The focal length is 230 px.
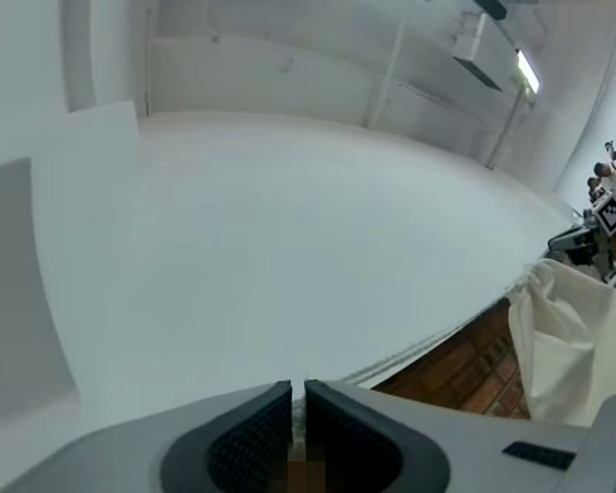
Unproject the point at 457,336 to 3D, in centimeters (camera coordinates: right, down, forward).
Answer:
(41.7, 23.9, 54.3)

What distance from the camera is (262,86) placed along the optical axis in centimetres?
143.1

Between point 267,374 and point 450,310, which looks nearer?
point 267,374

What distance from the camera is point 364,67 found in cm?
161.4

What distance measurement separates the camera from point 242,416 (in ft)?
0.211

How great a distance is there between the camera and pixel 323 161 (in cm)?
89.9

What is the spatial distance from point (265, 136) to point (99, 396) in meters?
1.108

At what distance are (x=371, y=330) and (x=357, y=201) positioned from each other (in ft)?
1.414

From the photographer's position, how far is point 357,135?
5.090 feet

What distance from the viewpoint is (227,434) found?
0.055m

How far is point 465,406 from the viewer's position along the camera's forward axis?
39.0 cm

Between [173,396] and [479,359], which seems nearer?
[173,396]

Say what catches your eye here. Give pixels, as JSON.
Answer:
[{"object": "bag", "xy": [581, 339]}]

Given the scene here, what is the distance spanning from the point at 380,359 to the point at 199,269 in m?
0.311

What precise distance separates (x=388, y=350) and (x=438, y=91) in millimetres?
3008

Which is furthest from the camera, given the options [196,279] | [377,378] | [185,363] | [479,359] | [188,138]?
[188,138]

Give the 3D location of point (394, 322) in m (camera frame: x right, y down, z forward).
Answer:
(0.144, 0.124, 0.353)

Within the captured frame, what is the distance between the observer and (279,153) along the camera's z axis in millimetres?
868
